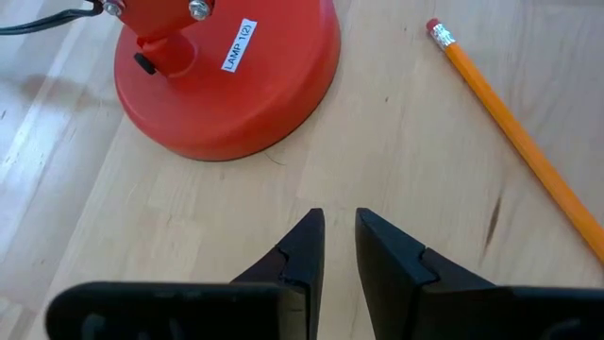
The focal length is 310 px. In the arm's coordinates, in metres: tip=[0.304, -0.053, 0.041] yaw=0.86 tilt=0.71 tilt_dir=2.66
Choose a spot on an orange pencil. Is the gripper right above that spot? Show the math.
Orange pencil: pixel (581, 218)
Where the gripper would land: (344, 242)
Offset right in the image ≈ 0.103 m
Offset up in the image ≈ 0.007 m
Image right, in the arm's axes = (cos(yaw), sin(yaw)) = (cos(0.86), sin(0.86)) = (0.652, 0.758)
Image up, in the arm's axes = (-sin(yaw), cos(yaw)) = (-0.758, 0.652)
Move = offset right × image right + offset up × image up = 0.103 × (0.652, 0.758) + 0.007 × (-0.758, 0.652) = (0.062, 0.083) m
Target = tip + move = (0.304, -0.053) + (0.062, 0.083) = (0.366, 0.030) m
Distance to move = √(0.062² + 0.083²) = 0.104 m
Lined up (within 0.02 m)? 0.104 ≥ 0.02, so no
